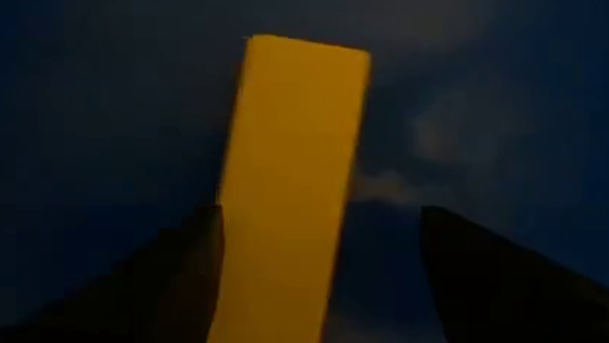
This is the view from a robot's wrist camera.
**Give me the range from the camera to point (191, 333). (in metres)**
0.082

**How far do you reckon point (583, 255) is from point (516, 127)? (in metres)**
0.043

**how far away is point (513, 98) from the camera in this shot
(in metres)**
0.150

